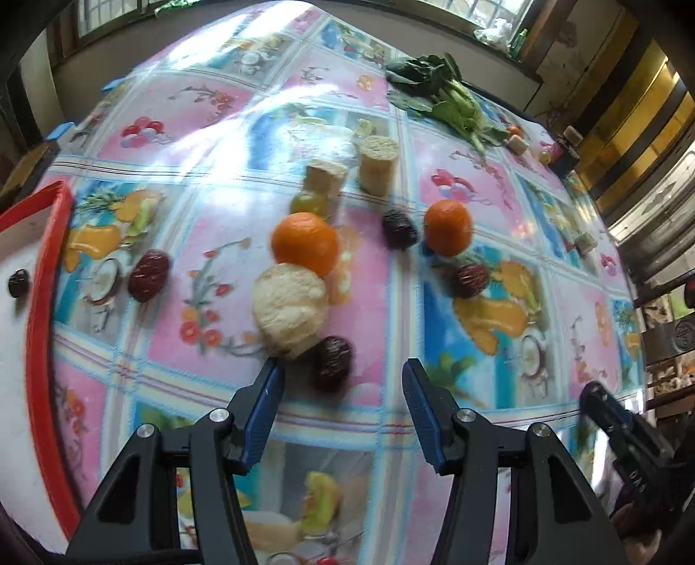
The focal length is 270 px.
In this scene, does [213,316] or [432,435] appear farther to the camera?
[213,316]

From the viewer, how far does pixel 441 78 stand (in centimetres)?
25.6

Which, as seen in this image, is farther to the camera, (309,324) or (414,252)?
(414,252)

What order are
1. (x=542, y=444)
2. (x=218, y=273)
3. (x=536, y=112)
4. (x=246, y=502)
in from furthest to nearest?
1. (x=536, y=112)
2. (x=218, y=273)
3. (x=246, y=502)
4. (x=542, y=444)

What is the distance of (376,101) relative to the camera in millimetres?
255

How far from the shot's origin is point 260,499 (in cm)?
9.5

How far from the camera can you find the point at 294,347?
11.0cm

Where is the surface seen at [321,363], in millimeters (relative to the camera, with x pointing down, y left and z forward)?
(31, 10, 116)

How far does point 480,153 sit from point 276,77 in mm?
251

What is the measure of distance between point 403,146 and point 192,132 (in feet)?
0.644

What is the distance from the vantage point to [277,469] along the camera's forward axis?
0.104 m

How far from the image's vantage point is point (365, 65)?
289 millimetres

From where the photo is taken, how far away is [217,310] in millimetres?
129

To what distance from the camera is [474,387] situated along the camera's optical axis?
0.140 metres

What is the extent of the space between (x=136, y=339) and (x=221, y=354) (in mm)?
54

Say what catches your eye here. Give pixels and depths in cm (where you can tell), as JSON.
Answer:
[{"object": "dark red date", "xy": [332, 363], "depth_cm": 11.6}, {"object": "red-rimmed white tray", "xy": [41, 278]}, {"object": "green grape", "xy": [309, 202], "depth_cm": 14.5}]

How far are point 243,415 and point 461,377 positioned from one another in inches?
4.75

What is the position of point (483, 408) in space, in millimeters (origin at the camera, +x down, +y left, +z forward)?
(69, -83, 136)
